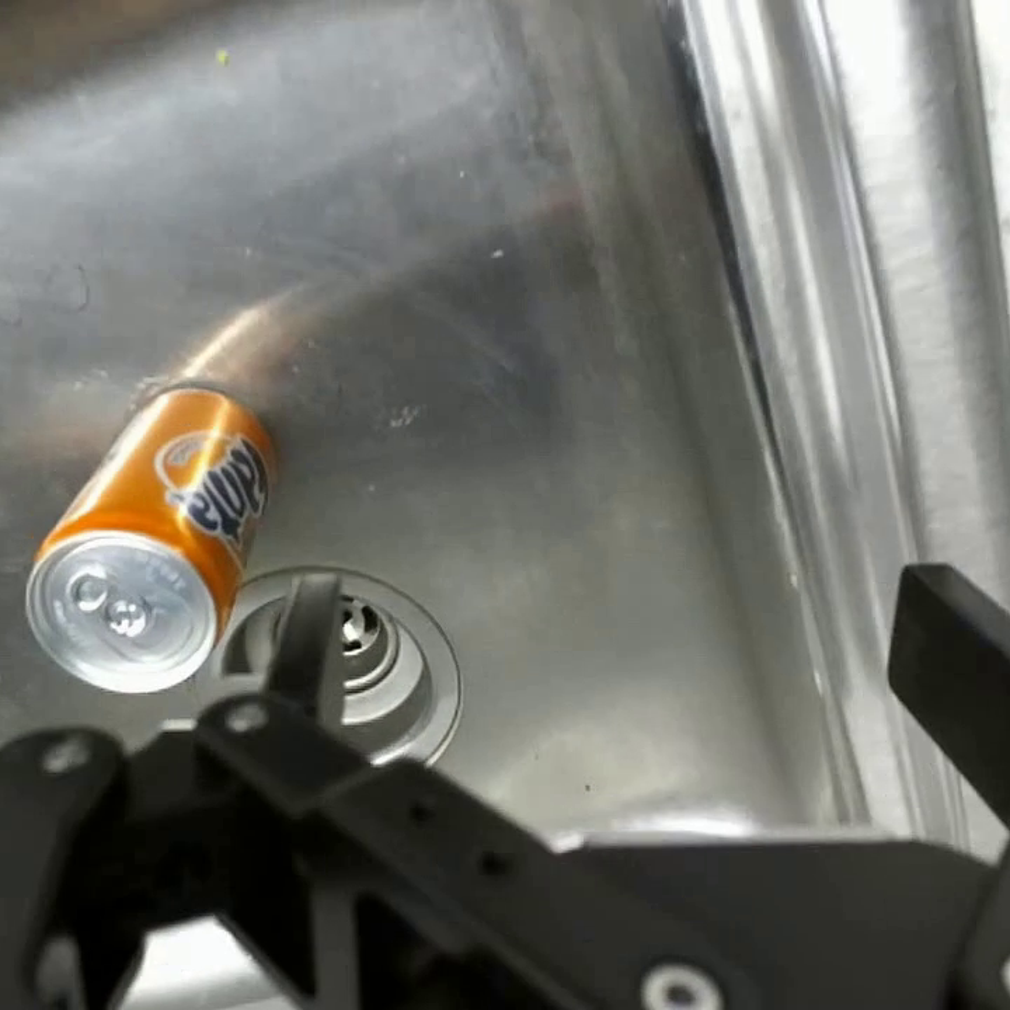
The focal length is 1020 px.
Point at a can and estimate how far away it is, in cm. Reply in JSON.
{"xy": [156, 515], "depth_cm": 28.7}
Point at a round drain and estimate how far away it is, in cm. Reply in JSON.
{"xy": [380, 674], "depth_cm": 44.8}
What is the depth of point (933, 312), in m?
0.21
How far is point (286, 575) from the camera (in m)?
0.41
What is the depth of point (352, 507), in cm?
39.0
